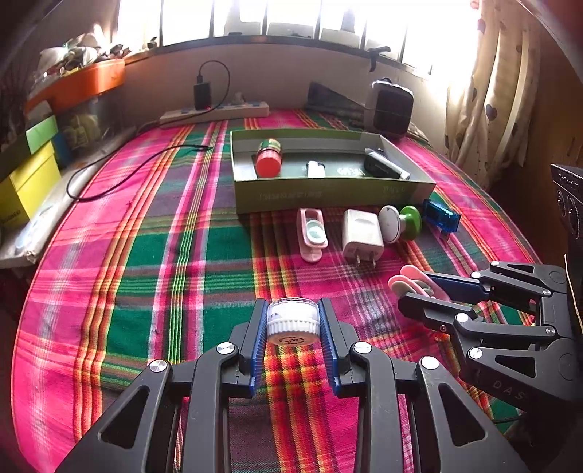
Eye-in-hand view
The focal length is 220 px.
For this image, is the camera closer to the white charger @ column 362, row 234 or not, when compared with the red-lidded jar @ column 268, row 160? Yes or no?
Yes
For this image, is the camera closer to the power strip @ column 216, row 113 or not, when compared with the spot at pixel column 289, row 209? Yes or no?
No
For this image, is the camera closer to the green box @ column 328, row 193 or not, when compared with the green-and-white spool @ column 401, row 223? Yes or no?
No
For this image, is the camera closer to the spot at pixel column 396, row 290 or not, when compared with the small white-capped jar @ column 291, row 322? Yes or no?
No
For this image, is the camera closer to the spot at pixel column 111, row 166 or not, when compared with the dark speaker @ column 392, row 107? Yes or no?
Yes
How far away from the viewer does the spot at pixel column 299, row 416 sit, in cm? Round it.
Seen from the camera, the spot at pixel column 299, row 416 lies at a depth of 10 centimeters.
